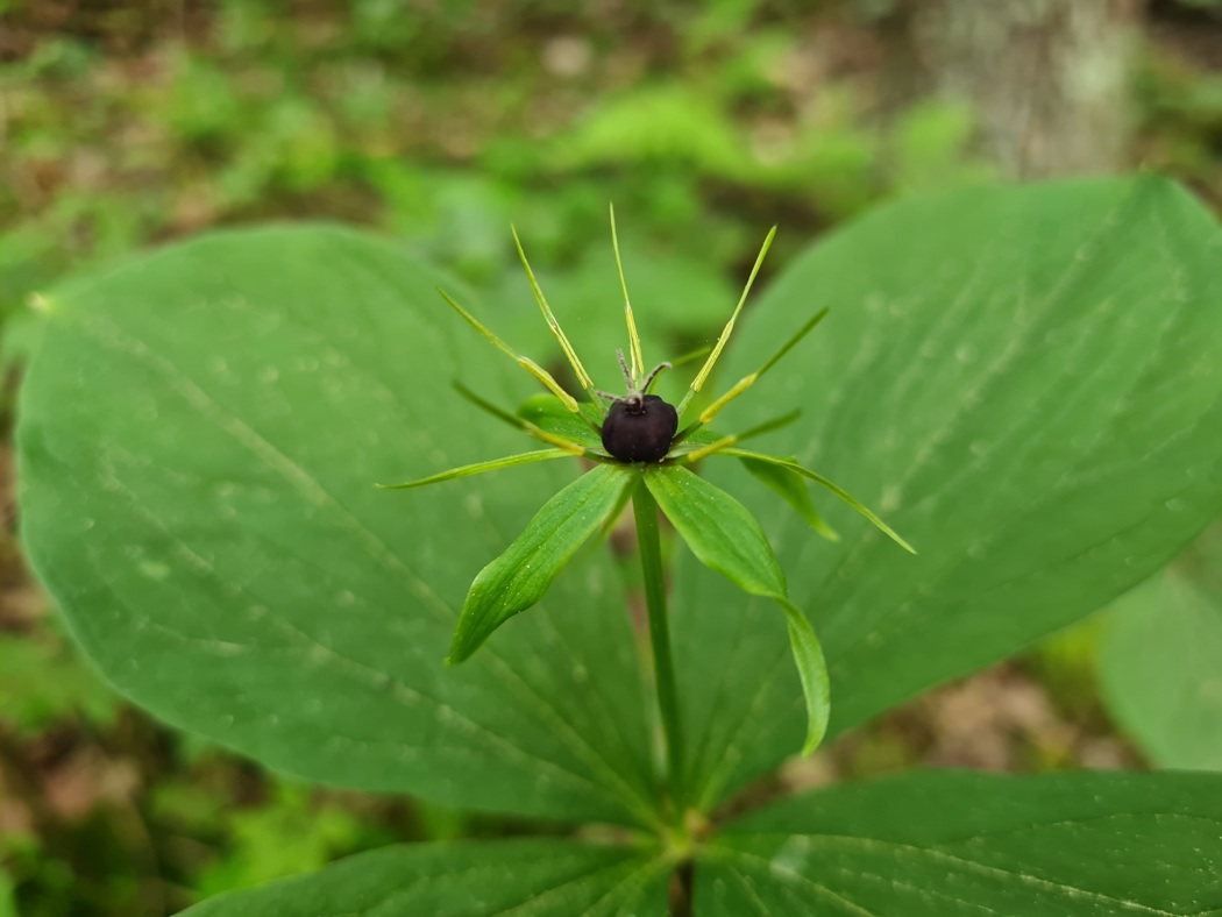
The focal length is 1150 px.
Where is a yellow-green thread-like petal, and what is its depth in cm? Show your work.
Position in the image: (730, 327)
Opposite edges: (681, 414), (774, 226)
Size in the image = sqrt((774 - 681)^2 + (414 - 226)^2) = 210 px
Actual size ≈ 2.4 cm
Depth = focal length * actual size / size in the image = 1150 * 2.4 / 210 = 13.1 cm
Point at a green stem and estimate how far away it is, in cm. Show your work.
Position in the image: (661, 641)
Opposite edges: (641, 477), (681, 831)
Size in the image = sqrt((681 - 641)^2 + (831 - 477)^2) = 356 px
Actual size ≈ 4.5 cm
Depth = focal length * actual size / size in the image = 1150 * 4.5 / 356 = 14.5 cm
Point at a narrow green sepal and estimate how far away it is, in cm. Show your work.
Position in the image: (743, 568)
Opposite edges: (673, 464), (826, 726)
Size in the image = sqrt((826 - 673)^2 + (726 - 464)^2) = 303 px
Actual size ≈ 3.4 cm
Depth = focal length * actual size / size in the image = 1150 * 3.4 / 303 = 12.9 cm
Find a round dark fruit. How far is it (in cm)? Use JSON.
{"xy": [639, 429], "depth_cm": 12.7}
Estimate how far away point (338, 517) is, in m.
0.191
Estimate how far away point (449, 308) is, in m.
0.208
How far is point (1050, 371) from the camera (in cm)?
19.0
